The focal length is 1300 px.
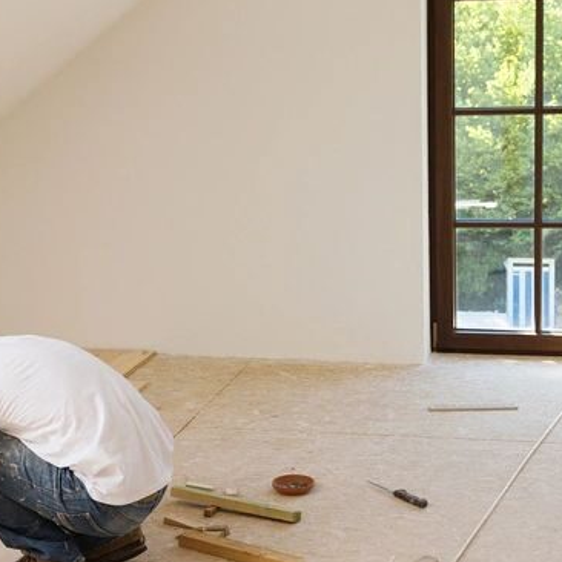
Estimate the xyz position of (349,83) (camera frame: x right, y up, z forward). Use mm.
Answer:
(294, 850, 5580)

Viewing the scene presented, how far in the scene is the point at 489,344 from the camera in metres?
5.84

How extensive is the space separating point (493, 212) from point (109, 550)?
285 cm

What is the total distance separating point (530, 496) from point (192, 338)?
7.52ft

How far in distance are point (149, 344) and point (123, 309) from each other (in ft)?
0.67

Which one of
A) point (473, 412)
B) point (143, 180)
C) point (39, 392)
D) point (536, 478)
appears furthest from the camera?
point (143, 180)

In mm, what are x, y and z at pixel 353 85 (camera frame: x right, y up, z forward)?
(313, 842, 5573)

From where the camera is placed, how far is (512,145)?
18.6 feet

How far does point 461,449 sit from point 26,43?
231 cm

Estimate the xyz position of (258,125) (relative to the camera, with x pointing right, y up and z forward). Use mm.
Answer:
(-98, 687, 5710)

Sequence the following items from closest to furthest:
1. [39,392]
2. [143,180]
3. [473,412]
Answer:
[39,392] → [473,412] → [143,180]

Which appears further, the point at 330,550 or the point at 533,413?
the point at 533,413

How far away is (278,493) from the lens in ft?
13.4

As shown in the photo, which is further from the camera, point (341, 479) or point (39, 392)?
point (341, 479)

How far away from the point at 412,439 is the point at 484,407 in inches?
18.4

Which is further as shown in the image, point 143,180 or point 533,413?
point 143,180

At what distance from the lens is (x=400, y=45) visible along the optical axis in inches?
216

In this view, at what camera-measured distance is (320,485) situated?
13.7 ft

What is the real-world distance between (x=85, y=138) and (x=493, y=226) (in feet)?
6.20

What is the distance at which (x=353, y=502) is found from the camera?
13.2ft

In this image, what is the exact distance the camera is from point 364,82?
18.2 ft

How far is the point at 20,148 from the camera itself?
5999 mm

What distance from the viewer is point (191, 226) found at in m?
5.88
